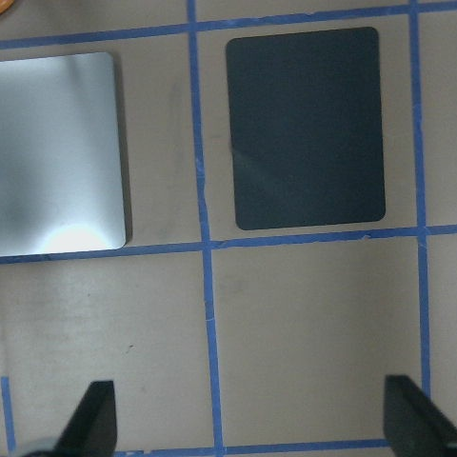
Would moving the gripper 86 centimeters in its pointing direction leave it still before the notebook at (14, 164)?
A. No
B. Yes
A
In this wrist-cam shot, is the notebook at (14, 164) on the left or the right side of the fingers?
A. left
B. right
A
